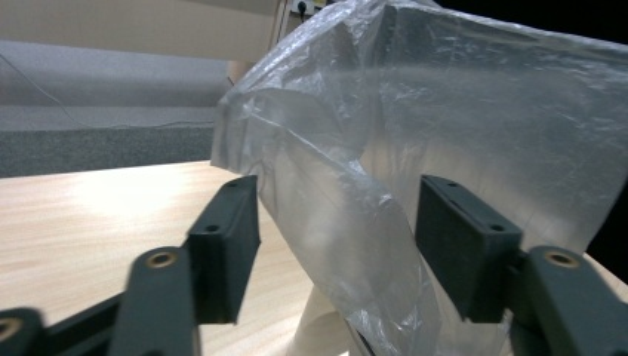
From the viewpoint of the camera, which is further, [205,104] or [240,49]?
[205,104]

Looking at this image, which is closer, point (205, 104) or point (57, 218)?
point (57, 218)

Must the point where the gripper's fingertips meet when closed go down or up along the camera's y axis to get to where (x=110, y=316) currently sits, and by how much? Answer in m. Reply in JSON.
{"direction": "down", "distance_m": 0.020}

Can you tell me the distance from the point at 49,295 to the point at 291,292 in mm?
193

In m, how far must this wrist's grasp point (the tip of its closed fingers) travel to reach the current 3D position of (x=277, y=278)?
0.226

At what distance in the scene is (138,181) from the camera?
1.190 feet

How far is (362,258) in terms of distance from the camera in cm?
12.0

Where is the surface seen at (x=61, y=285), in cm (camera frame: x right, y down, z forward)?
(-20.2, 8.6, 25.5)

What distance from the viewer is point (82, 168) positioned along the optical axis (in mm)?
1198

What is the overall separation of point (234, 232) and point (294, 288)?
25.6 centimetres

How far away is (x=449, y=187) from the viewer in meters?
0.095

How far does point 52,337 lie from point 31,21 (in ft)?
5.052

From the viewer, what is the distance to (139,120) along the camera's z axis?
5.009 feet

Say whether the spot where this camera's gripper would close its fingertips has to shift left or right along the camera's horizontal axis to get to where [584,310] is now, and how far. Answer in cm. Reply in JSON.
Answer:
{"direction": "right", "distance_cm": 3.4}

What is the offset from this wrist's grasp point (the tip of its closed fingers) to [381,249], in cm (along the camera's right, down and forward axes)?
(1.5, 1.8, 0.3)

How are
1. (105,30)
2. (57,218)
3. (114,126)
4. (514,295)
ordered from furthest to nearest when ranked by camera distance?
1. (114,126)
2. (105,30)
3. (57,218)
4. (514,295)

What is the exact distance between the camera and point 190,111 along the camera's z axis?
1714mm

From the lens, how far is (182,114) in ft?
5.473

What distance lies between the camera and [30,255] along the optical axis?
0.872 feet

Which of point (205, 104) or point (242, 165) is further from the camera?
point (205, 104)

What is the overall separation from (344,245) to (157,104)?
5.929 ft

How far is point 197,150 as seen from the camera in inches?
58.21

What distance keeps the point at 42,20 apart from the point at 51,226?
1.264 metres

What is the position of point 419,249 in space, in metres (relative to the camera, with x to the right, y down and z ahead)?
(0.036, 0.024, 0.107)

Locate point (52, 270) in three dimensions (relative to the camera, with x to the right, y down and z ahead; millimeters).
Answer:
(-214, 76, 262)

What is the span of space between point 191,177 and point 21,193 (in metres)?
0.159

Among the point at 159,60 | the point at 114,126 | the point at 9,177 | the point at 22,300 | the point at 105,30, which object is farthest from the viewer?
the point at 159,60
